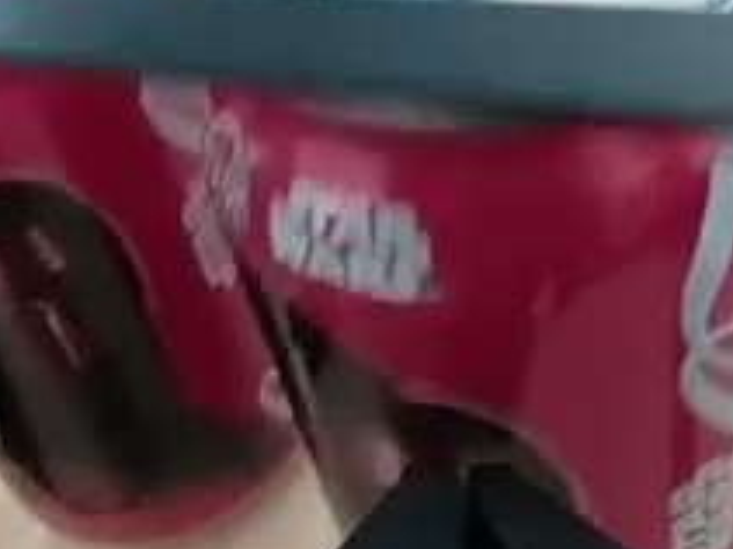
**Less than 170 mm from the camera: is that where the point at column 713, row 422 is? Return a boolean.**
true

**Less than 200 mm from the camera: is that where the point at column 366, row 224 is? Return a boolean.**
true

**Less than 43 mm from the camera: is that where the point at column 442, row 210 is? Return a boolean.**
false

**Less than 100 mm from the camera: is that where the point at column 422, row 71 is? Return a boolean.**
true

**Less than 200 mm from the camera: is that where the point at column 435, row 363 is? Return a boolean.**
true

